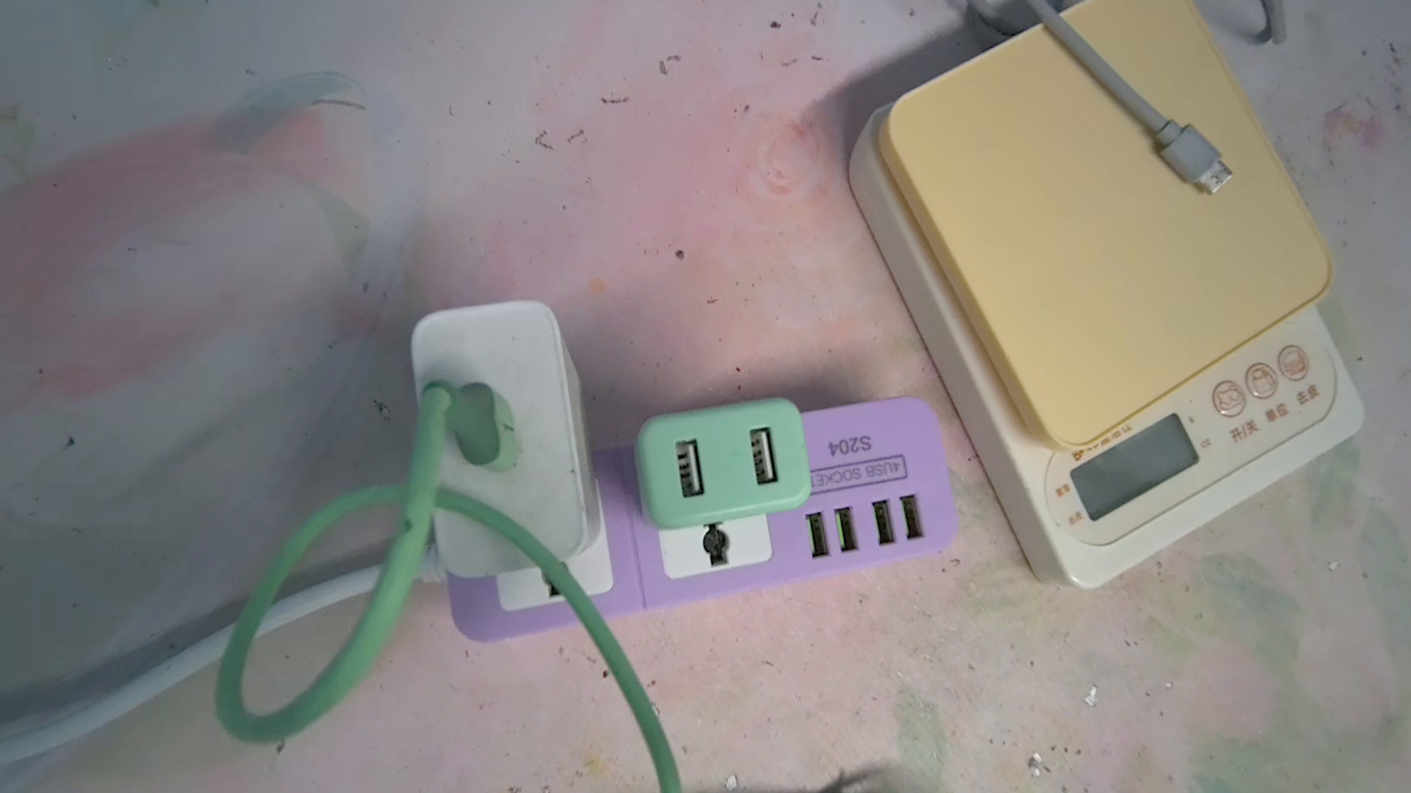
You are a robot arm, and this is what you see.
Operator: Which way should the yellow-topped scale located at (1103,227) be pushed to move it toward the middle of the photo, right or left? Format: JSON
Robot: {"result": "left"}
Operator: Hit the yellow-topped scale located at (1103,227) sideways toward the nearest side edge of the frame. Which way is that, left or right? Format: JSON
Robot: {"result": "right"}
